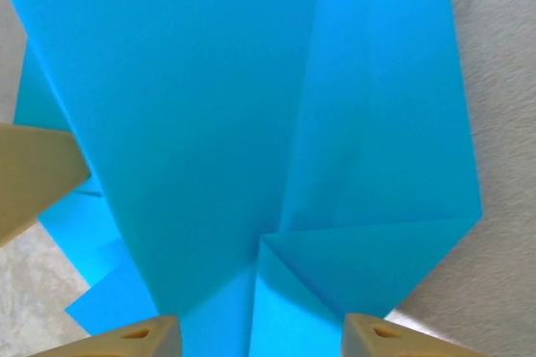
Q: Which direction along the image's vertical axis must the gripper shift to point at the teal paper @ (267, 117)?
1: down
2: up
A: 2
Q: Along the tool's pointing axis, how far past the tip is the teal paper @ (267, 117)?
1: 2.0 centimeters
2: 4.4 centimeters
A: 1
